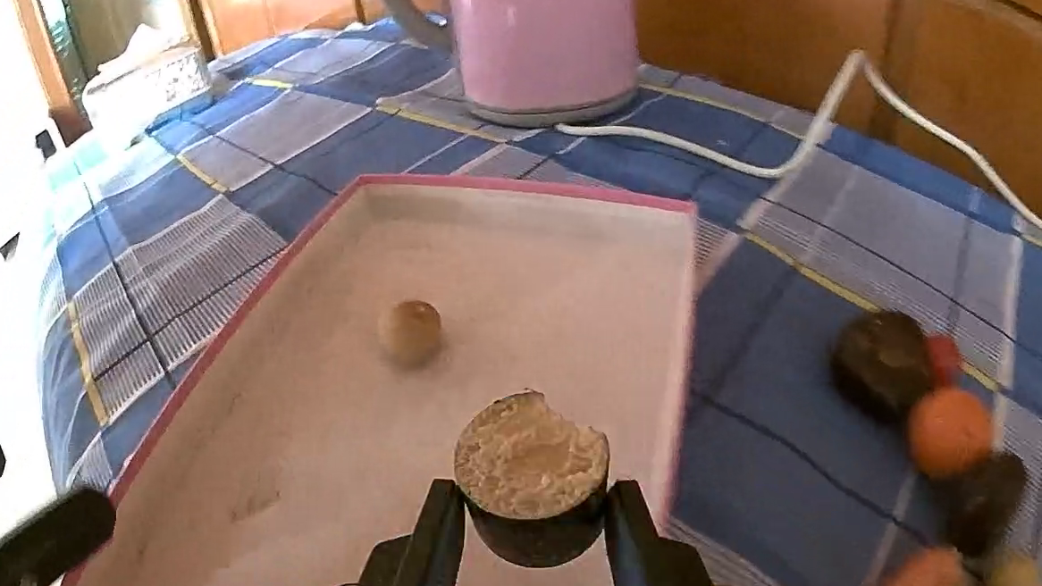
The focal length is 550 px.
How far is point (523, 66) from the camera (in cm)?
35.9
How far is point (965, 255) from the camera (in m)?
0.275
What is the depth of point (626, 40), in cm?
36.4
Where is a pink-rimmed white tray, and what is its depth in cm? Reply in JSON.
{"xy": [510, 226], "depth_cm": 29.0}
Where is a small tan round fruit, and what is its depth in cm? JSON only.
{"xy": [412, 333], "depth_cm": 22.2}
